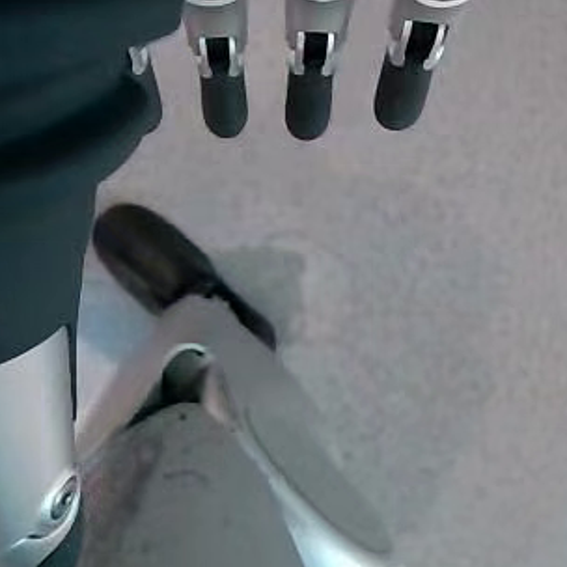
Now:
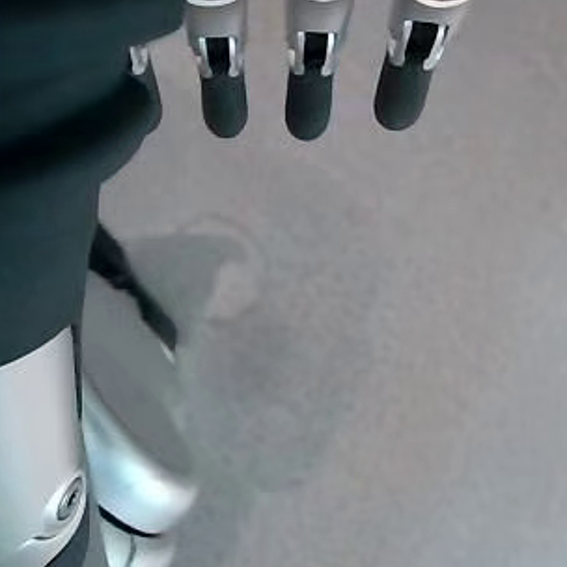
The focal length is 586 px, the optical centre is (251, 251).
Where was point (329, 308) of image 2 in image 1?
[436, 287]
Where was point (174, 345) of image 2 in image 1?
[280, 345]
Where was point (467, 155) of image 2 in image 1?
[564, 103]
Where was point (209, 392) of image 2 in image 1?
[323, 389]
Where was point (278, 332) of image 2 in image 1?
[386, 319]
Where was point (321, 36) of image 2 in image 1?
on the gripper
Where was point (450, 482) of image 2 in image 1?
out of view
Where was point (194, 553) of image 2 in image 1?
hidden
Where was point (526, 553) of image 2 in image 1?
out of view
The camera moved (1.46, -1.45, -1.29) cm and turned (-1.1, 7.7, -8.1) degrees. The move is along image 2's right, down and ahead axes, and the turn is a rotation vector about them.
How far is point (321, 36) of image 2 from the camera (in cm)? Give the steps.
Match in image 1: it moves with the camera, so can't triangulate
Estimated depth ≈ 16.9 cm
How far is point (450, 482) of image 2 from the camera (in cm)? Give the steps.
Match in image 1: out of view, so can't triangulate
Estimated depth ≈ 56.8 cm
